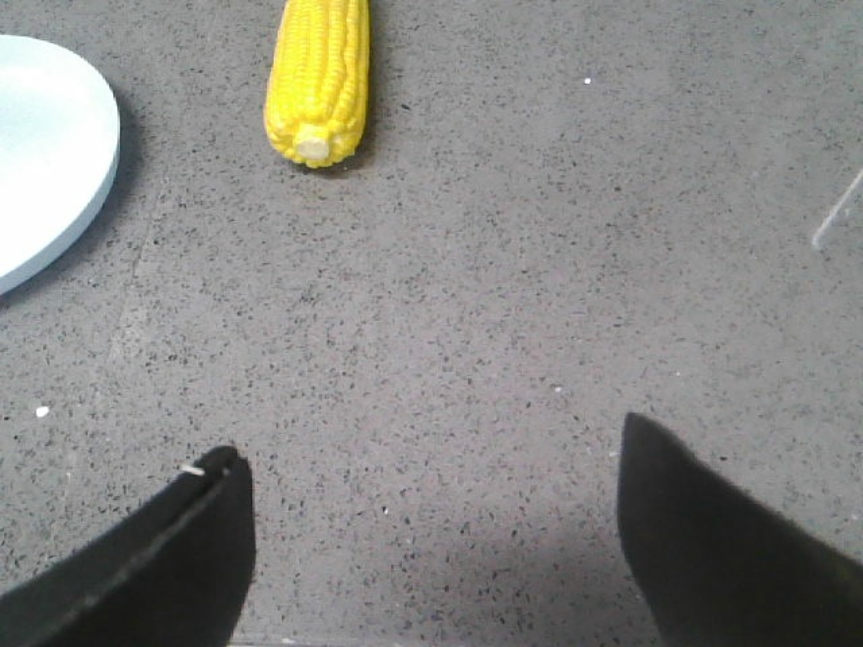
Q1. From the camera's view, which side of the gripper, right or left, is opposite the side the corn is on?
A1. Right

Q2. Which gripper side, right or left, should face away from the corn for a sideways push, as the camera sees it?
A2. Right

